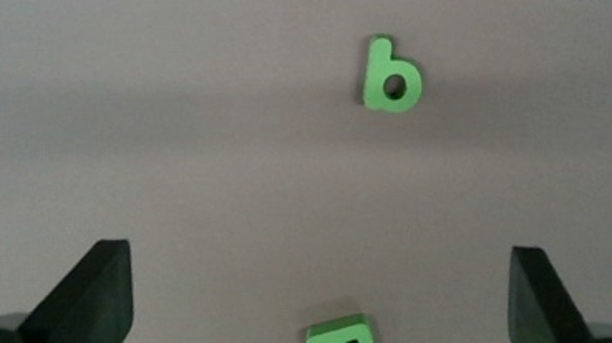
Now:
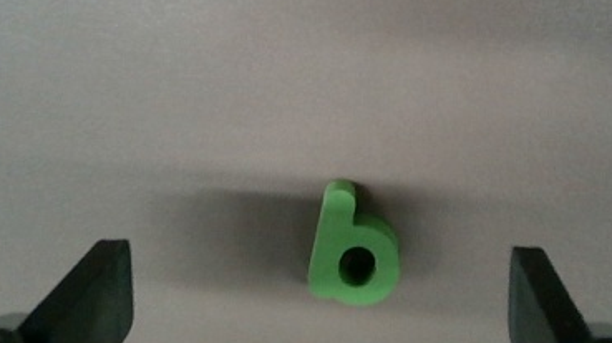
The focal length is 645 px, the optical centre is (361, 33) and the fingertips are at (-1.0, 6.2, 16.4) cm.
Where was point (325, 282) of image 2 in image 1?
[375, 98]
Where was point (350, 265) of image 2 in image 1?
[390, 86]
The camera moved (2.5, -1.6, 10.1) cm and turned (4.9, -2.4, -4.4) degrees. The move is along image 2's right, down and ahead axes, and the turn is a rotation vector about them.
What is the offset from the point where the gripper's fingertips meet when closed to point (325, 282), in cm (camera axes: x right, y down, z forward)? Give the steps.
Same point in image 1: (375, 98)
Lens distortion: small
Corrected for the turn = (375, 98) rotated by (-4.9, 2.4, 4.4) degrees = (395, 156)
Disparity in y = 156 - 282 = -126 px
Pixels from centre = 156 - 33 = 123 px
Depth = (focal length * move down - pixels from centre * move ahead) / disparity = (645 * (-1.6) - 123 * 10.1) / (-126) = (-1032 - 1242.3) / (-126) = -2274.3 / (-126) = 18.1 cm
Right of the camera = (x - centre x) * depth / focal length = (325 - 361) * 18.1 / 645 = -1.0 cm
Down from the camera = (y - centre y) * depth / focal length = (282 - 33) * 18.1 / 645 = 7.0 cm
From the fingertips = (right, down, depth) - fingertips = (-1.0, 7.0, 18.1) - (-1.0, 6.2, 16.4) = (0.0, 0.8, 1.7) cm
Between the fingers? no
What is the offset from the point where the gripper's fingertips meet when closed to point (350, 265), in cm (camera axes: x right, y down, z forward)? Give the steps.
Same point in image 1: (390, 86)
Lens distortion: small
Corrected for the turn = (390, 86) rotated by (-4.9, 2.4, 4.4) degrees = (411, 145)
Disparity in y = 145 - 265 = -120 px
Pixels from centre = 145 - 33 = 112 px
Depth = (focal length * move down - pixels from centre * move ahead) / disparity = (645 * (-1.6) - 112 * 10.1) / (-120) = (-1032 - 1131.2) / (-120) = -2163.2 / (-120) = 18.0 cm
Right of the camera = (x - centre x) * depth / focal length = (350 - 361) * 18.0 / 645 = -0.3 cm
Down from the camera = (y - centre y) * depth / focal length = (265 - 33) * 18.0 / 645 = 6.5 cm
From the fingertips = (right, down, depth) - fingertips = (-0.3, 6.5, 18.0) - (-1.0, 6.2, 16.4) = (0.7, 0.3, 1.6) cm
Between the fingers? no
